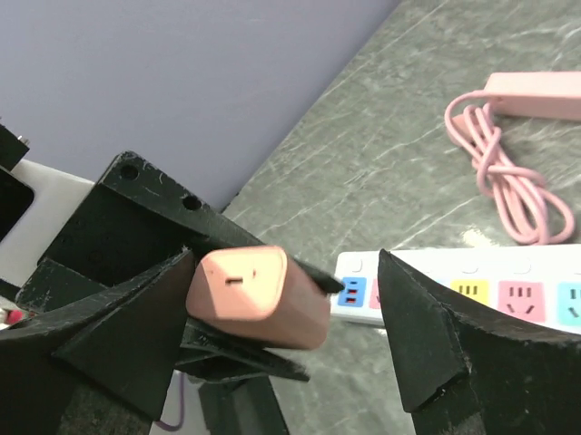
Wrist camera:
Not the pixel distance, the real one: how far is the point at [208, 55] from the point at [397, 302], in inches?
About 24 inches
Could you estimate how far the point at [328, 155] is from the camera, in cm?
About 59 centimetres
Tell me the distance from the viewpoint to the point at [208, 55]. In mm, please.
About 615 millimetres
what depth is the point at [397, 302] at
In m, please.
About 0.12 metres
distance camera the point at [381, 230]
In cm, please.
About 45 centimetres
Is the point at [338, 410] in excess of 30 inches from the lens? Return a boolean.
False
